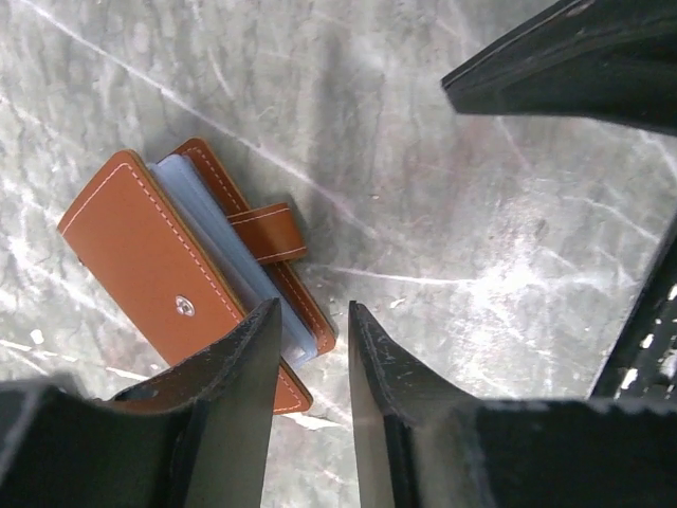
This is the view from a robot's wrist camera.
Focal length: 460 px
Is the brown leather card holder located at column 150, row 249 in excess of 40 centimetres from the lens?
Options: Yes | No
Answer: No
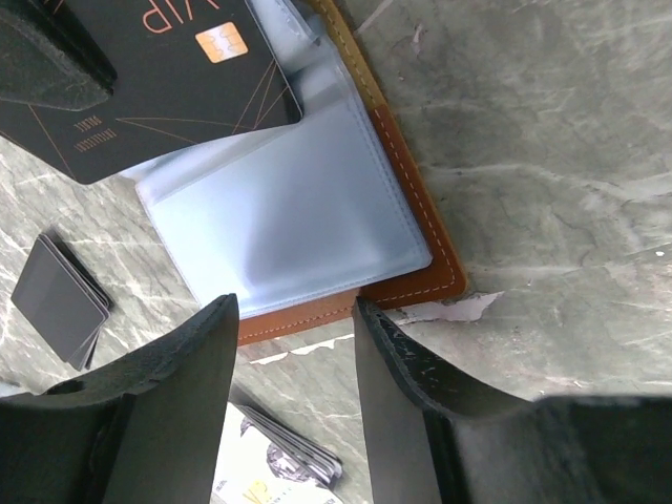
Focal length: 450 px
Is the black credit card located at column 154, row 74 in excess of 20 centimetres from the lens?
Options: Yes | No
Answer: No
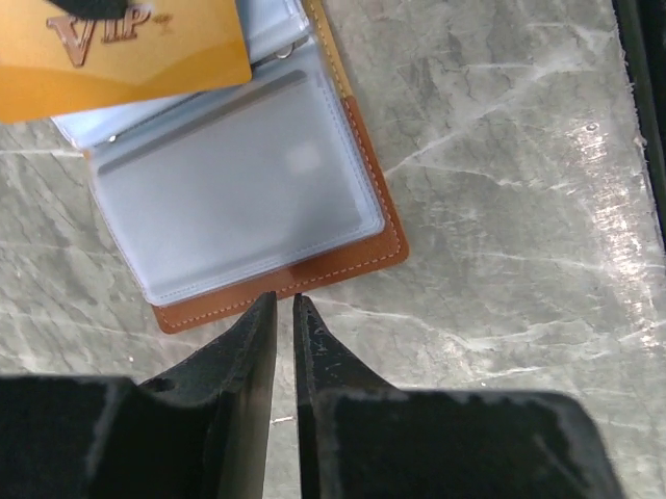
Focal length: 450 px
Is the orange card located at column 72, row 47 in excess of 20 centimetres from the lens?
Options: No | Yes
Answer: No
